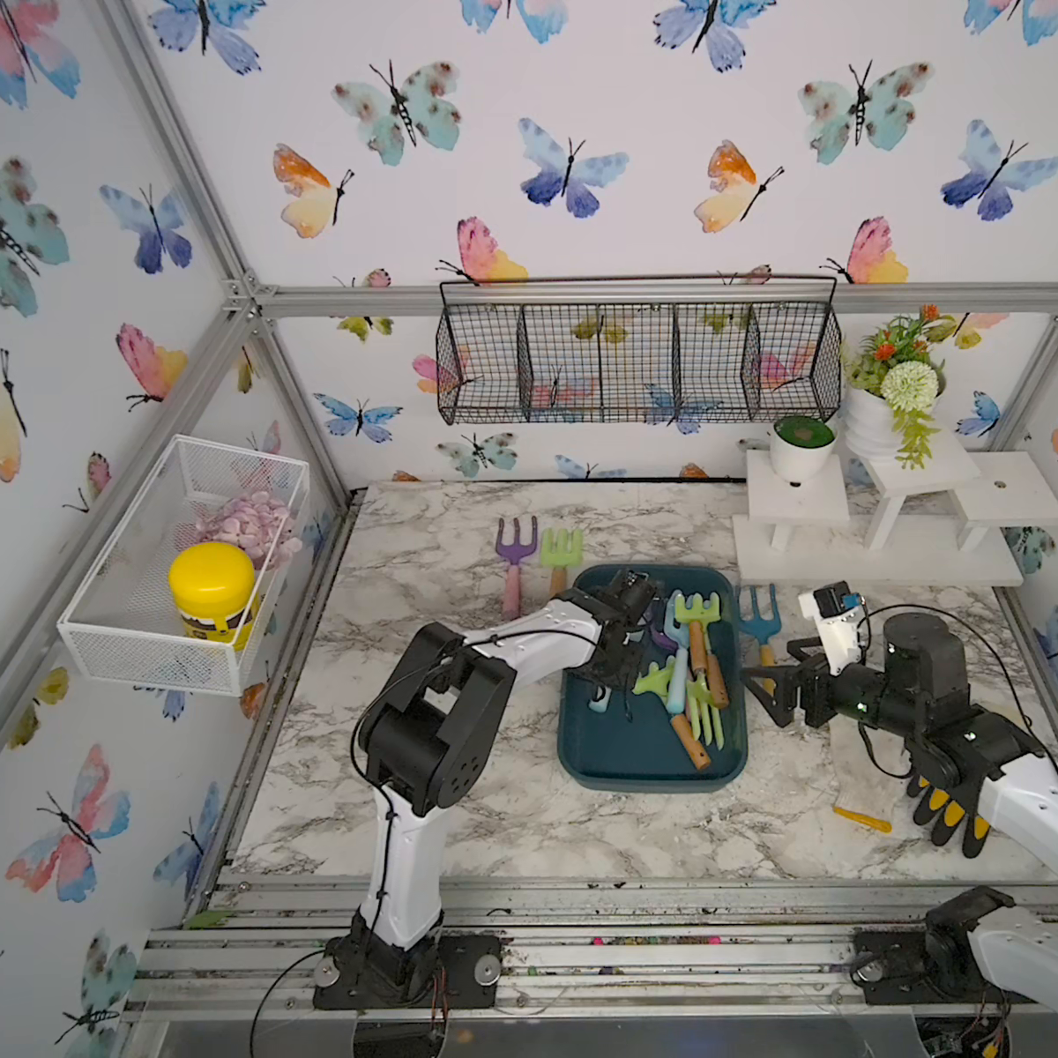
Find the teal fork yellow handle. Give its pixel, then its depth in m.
(767, 628), 1.055 m
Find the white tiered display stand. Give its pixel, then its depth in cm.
(938, 520), 119.5 cm
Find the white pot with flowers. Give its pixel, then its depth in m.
(894, 396), 0.832 m
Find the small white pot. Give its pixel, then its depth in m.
(800, 448), 0.957 m
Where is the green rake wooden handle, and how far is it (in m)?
(693, 610), 1.046 m
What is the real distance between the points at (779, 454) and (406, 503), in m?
0.68
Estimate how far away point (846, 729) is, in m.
0.94
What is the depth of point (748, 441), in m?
1.22
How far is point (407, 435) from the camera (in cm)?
118.1
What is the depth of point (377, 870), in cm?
60.0
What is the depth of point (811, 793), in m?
0.89
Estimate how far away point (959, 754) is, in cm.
56.9
